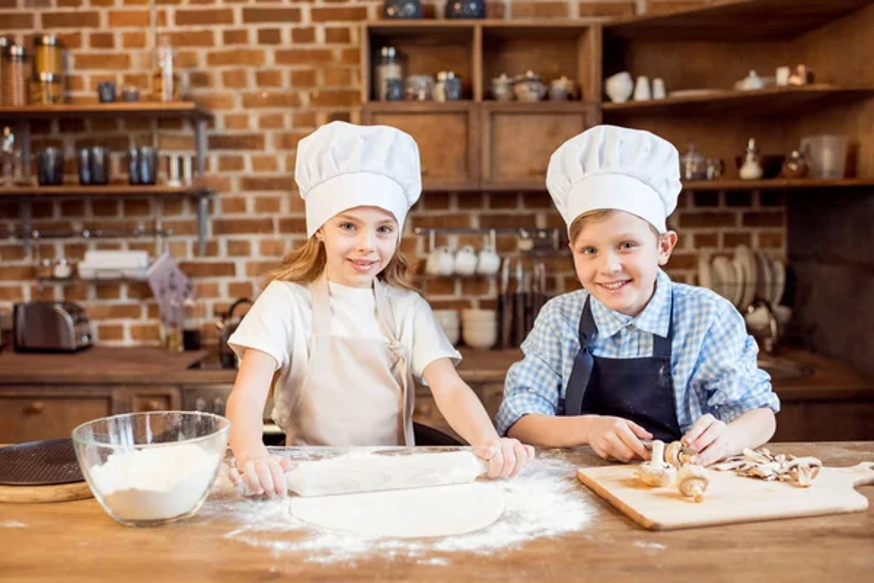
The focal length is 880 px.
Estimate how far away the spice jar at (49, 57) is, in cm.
300.4
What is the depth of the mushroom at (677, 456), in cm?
124.8
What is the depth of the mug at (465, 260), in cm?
306.1
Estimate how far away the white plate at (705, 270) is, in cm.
309.0
